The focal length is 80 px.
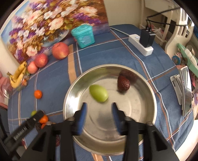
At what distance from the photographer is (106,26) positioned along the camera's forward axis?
289 millimetres

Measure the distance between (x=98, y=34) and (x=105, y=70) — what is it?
242mm

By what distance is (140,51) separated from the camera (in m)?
0.236

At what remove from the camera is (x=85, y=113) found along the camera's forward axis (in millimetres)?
94

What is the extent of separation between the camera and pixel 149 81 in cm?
18.9

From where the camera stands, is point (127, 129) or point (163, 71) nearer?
point (127, 129)

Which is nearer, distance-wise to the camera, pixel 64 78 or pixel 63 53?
pixel 64 78

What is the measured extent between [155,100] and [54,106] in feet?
0.941

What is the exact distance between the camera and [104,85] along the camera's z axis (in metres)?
0.209

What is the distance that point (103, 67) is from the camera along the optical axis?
0.652ft

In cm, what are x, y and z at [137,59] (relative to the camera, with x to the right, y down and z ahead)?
(12.4, -8.2, 21.5)

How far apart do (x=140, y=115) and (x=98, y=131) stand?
0.113 meters

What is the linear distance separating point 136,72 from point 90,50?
19.0 centimetres

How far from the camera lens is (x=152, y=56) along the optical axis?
221 millimetres

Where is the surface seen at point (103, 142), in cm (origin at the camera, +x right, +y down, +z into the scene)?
(1.1, 14.2, 14.7)

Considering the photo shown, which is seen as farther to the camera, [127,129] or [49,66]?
[49,66]

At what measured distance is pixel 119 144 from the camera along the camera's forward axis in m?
0.135

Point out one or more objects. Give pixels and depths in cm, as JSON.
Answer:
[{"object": "white power strip", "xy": [139, 45], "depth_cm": 22.3}, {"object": "dark wrinkled fruit", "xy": [124, 85], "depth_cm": 17.2}, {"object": "steel bowl", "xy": [148, 109], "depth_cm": 14.9}, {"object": "green fruit", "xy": [98, 93], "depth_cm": 18.3}, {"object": "teal tin", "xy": [83, 36], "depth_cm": 24.1}]
